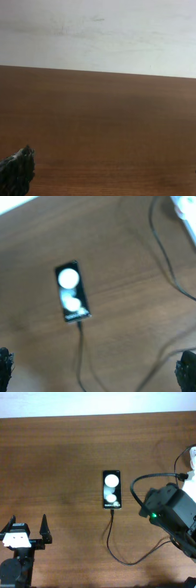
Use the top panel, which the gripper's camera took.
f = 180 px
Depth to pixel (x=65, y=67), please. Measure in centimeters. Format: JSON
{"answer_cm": 63.6}

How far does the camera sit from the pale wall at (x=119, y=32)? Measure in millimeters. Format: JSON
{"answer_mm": 559}

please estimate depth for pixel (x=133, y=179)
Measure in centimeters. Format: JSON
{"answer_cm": 27.1}

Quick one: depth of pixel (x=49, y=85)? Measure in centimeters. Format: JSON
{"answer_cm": 53.7}

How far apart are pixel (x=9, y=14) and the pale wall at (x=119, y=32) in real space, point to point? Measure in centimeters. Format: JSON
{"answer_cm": 33.9}

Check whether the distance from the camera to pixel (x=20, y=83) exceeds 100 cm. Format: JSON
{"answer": false}

